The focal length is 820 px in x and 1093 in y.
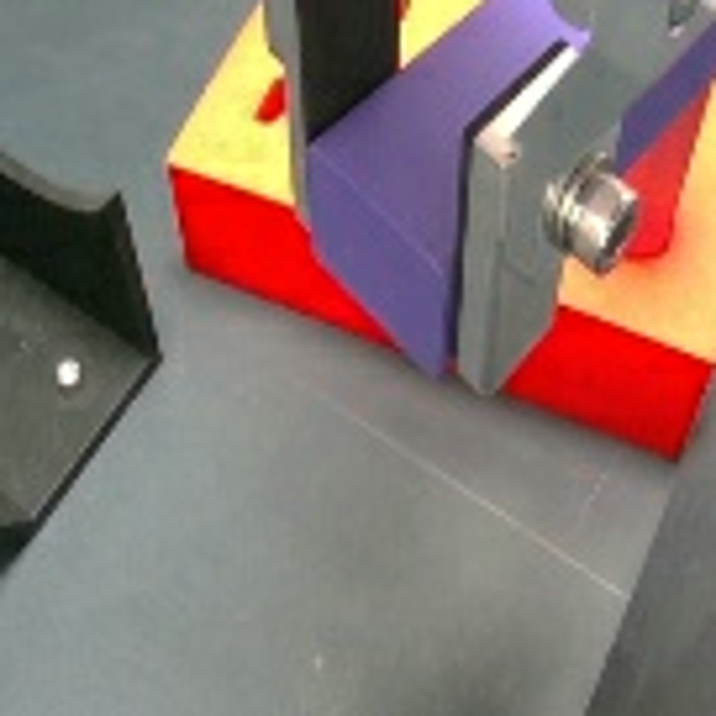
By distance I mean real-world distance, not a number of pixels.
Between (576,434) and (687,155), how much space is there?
96 millimetres

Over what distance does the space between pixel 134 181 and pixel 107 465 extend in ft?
0.43

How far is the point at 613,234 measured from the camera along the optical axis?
0.11m

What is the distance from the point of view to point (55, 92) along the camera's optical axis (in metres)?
0.46

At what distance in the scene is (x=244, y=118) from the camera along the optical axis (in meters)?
0.36

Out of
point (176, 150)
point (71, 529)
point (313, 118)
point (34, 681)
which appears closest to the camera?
point (313, 118)

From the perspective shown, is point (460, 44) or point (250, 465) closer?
point (460, 44)

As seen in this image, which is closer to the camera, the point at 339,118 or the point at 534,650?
the point at 339,118

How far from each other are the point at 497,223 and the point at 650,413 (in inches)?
9.17

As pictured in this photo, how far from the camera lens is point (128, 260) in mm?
324

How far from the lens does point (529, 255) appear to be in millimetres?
117

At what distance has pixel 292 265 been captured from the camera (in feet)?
1.18

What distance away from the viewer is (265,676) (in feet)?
0.96

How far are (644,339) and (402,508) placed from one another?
10.4cm

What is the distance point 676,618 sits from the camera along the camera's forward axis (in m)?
0.27

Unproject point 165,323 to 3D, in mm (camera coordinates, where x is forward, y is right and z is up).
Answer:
(374, -86, 11)

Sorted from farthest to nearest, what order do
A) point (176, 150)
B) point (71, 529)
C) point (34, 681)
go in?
1. point (176, 150)
2. point (71, 529)
3. point (34, 681)

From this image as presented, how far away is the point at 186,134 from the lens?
1.179 ft

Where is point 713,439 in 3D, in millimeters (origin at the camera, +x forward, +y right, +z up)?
(316, 139, -24)

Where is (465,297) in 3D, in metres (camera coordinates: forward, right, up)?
(0.127, 0.017, 0.007)

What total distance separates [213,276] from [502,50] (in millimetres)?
255

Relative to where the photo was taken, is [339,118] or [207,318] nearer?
[339,118]

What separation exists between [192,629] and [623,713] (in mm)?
154
